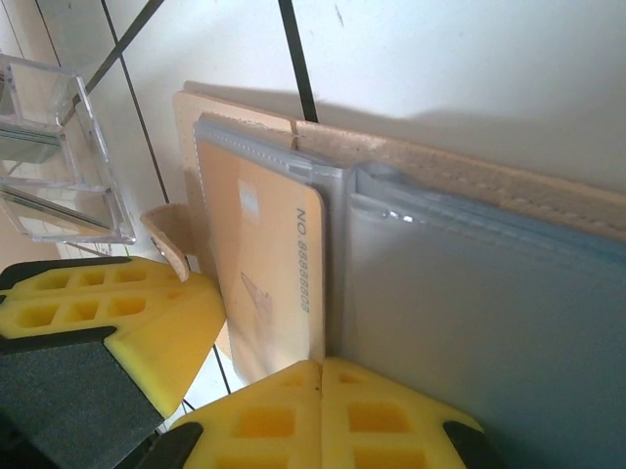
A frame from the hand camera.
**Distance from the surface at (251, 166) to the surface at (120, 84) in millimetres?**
Approximately 106 mm.

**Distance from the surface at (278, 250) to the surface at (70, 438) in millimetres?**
Approximately 84 mm.

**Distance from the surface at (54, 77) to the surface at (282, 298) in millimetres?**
Approximately 192 mm.

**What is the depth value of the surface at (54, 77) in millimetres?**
Approximately 199 mm.

